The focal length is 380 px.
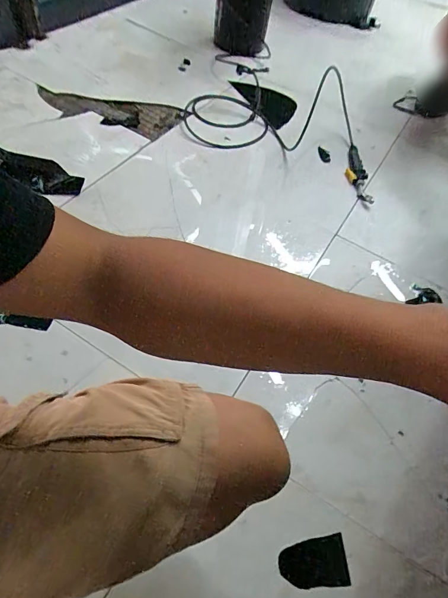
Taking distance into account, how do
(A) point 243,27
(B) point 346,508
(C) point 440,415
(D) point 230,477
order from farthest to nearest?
(A) point 243,27 → (C) point 440,415 → (B) point 346,508 → (D) point 230,477

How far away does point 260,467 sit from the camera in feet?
1.285

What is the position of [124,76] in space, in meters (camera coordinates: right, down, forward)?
(-0.336, -0.754, 1.289)

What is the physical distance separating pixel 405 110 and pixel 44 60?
134.9 cm

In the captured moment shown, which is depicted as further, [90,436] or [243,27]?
[243,27]

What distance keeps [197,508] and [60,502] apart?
0.121 m

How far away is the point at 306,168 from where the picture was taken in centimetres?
116.1

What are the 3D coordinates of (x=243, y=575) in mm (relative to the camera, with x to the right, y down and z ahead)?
(30, 418, 576)

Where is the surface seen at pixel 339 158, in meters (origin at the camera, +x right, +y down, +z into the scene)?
(0.357, -0.434, 1.173)

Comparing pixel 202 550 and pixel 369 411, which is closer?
pixel 202 550

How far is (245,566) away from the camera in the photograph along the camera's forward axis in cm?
58.3

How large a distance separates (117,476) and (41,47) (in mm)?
1481

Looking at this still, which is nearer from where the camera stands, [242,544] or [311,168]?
[242,544]

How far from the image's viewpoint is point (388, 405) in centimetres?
74.2

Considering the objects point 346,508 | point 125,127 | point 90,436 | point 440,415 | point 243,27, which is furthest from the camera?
point 243,27

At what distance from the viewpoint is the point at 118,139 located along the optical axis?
110.6 centimetres

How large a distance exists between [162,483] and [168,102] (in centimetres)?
118.5

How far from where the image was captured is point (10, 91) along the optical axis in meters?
1.183

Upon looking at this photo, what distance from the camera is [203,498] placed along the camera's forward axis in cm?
35.8

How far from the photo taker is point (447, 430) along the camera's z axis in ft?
2.340

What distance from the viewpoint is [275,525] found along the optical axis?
0.612 meters

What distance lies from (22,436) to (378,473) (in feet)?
1.970

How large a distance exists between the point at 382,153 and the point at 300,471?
3.418 ft
